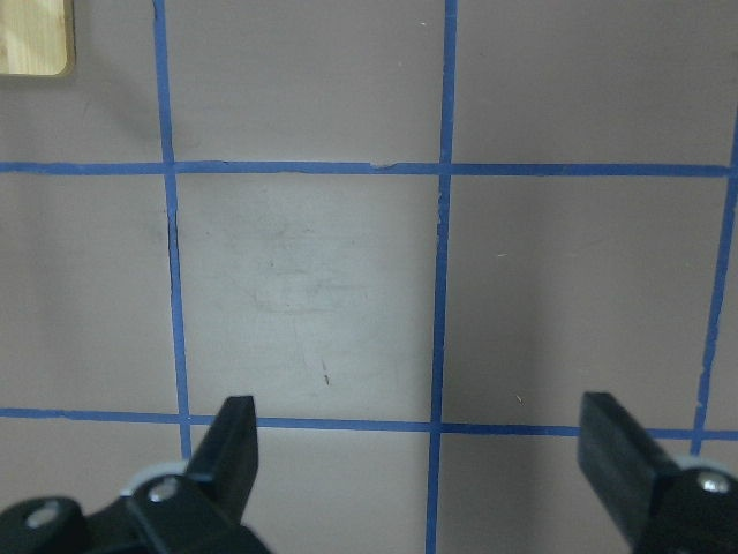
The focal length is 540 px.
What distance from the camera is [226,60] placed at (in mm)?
446

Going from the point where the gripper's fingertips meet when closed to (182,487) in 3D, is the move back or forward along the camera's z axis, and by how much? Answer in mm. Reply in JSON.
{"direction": "back", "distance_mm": 58}

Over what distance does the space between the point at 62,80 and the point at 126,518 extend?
0.473 meters

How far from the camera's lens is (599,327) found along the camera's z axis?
47.5 cm

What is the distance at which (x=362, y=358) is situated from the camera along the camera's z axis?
19.36 inches

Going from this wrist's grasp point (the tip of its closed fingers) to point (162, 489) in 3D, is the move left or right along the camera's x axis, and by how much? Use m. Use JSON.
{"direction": "left", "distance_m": 0.051}

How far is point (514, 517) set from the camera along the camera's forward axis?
1.694 ft

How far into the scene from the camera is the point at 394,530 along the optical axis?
1.722ft

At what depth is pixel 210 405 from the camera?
50.8 centimetres

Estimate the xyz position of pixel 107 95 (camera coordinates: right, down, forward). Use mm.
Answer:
(-229, -153, 456)

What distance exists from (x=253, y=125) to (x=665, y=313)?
39.1 centimetres

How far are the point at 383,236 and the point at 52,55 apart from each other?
313 millimetres

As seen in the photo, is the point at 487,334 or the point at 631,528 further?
the point at 487,334

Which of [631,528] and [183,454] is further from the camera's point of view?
[183,454]

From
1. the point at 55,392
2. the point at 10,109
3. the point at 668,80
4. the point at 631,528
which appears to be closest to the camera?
the point at 631,528

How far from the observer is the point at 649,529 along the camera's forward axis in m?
0.085

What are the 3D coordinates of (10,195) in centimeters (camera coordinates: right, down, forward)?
(-32.6, -7.1, 47.7)

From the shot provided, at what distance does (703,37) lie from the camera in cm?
42.5

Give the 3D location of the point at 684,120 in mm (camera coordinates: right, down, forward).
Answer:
(249, -126, 438)

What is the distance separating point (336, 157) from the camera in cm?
45.7

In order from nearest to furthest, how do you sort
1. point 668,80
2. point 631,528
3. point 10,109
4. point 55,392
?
1. point 631,528
2. point 668,80
3. point 10,109
4. point 55,392

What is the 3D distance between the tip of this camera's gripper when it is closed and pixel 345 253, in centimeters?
32.2

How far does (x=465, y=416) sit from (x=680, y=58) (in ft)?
1.149

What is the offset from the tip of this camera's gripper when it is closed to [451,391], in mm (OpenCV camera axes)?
(56, 68, 335)

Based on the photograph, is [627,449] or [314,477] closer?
[627,449]

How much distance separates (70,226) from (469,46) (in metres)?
0.378

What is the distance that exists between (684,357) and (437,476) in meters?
0.248
